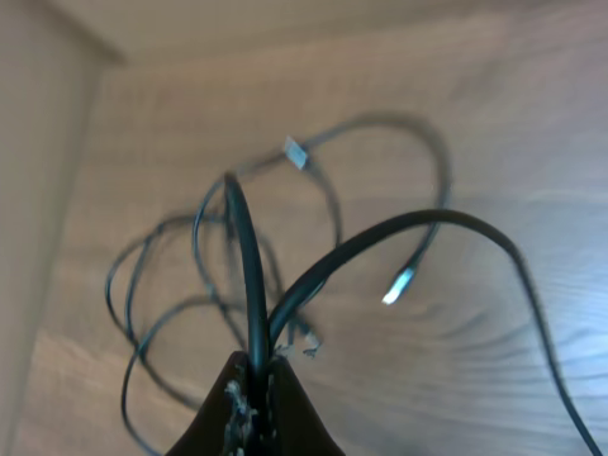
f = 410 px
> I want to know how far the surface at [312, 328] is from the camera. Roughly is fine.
About 365 mm.
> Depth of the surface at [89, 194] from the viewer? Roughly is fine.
About 515 mm.
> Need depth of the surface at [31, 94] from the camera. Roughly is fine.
About 496 mm.
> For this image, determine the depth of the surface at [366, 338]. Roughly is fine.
About 346 mm.
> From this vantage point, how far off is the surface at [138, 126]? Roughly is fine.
About 503 mm.
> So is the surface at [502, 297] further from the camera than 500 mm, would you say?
No.
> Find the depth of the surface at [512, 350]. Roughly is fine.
About 306 mm.
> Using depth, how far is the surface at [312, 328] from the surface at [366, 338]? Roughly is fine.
About 48 mm.
